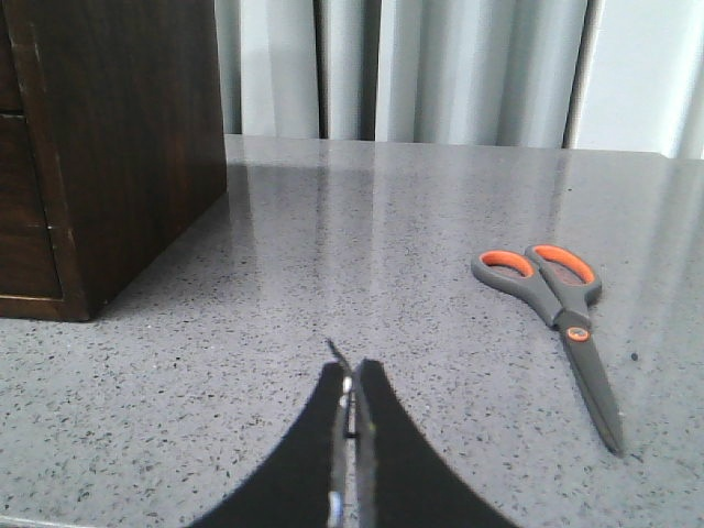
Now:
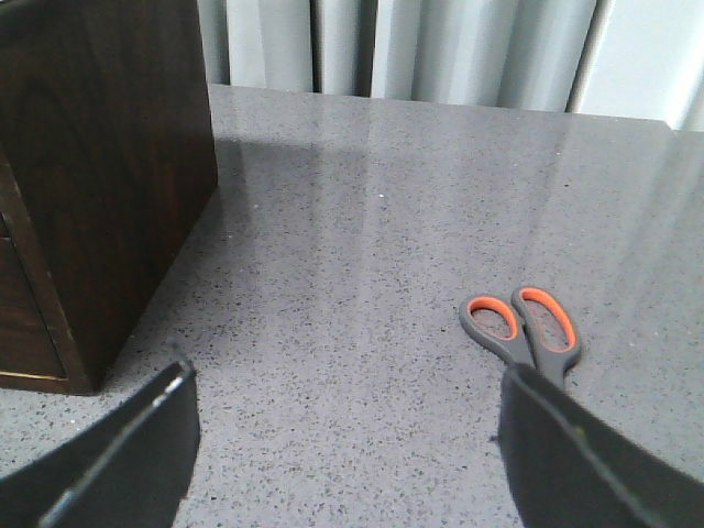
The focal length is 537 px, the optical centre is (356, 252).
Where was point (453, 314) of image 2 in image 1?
[465, 269]
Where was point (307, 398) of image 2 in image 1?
[314, 325]
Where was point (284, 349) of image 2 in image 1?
[290, 292]
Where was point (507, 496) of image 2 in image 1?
[537, 395]
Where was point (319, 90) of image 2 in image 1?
[325, 137]
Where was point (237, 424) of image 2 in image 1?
[239, 342]
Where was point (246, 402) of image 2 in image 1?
[250, 327]
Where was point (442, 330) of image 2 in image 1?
[454, 279]
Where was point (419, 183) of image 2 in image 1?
[424, 189]
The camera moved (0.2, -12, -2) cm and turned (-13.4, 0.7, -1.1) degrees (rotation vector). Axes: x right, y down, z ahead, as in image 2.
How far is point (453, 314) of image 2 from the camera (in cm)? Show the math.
In image 1: (465, 269)
Lens distortion: small
Without the rotation = (465, 269) rotated by (13.4, -0.7, 1.1) degrees = (461, 144)
Disparity in y = 144 - 314 = -170 px
Pixels from centre = 144 - 252 = -108 px
Depth = (focal length · move down - pixels from centre · move ahead) / disparity = (537 · (-12) - (-108) · (-2)) / (-170) = (-6444 - 216) / (-170) = -6660 / (-170) = 39.2 cm
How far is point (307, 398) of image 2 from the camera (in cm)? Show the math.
In image 1: (314, 325)
Lens distortion: small
Without the rotation = (314, 325) rotated by (13.4, -0.7, 1.1) degrees = (307, 198)
Disparity in y = 198 - 398 = -200 px
Pixels from centre = 198 - 252 = -54 px
Depth = (focal length · move down - pixels from centre · move ahead) / disparity = (537 · (-12) - (-54) · (-2)) / (-200) = (-6444 - 108) / (-200) = -6552 / (-200) = 32.8 cm
